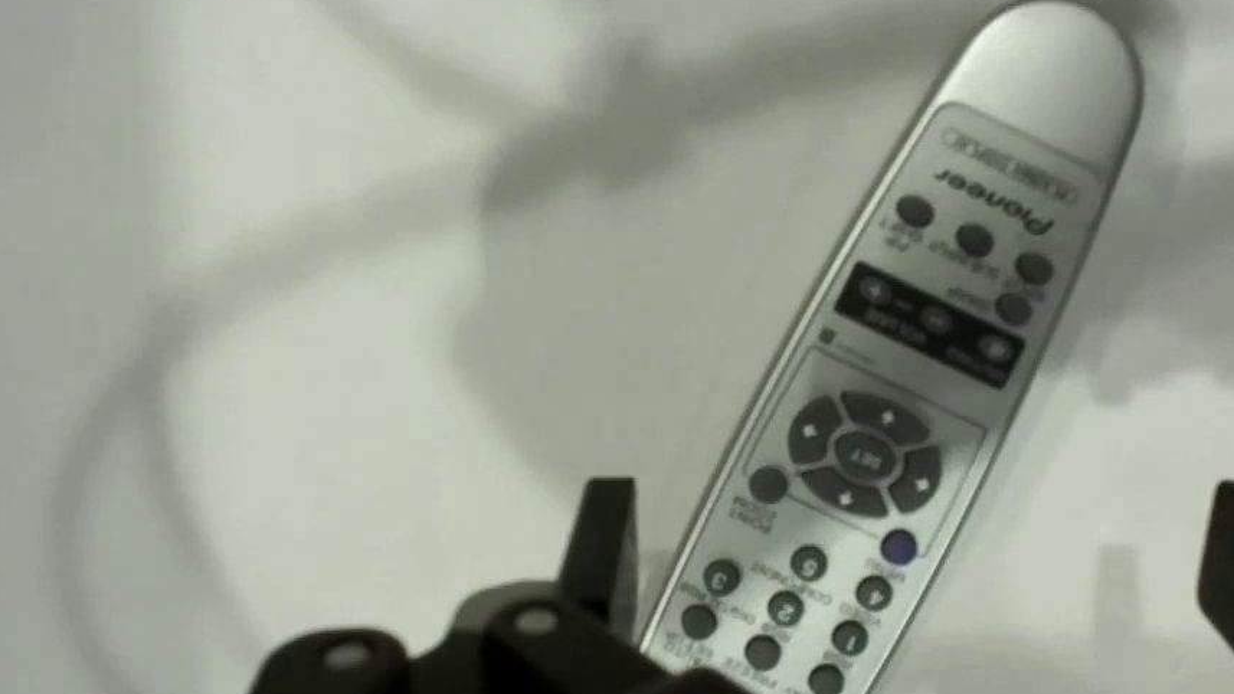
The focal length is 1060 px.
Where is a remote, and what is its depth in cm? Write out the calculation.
Location: (897, 380)
Edge pixels: (807, 303), (1018, 406)
Size in the image = √((1018 - 807)² + (406 - 303)²) = 235 px
Physical size ≈ 4.4 cm
Depth = focal length × physical size / size in the image = 1060 × 4.4 / 235 = 19.8 cm
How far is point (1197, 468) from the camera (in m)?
0.21
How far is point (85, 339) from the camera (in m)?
0.23
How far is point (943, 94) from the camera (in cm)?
19.9
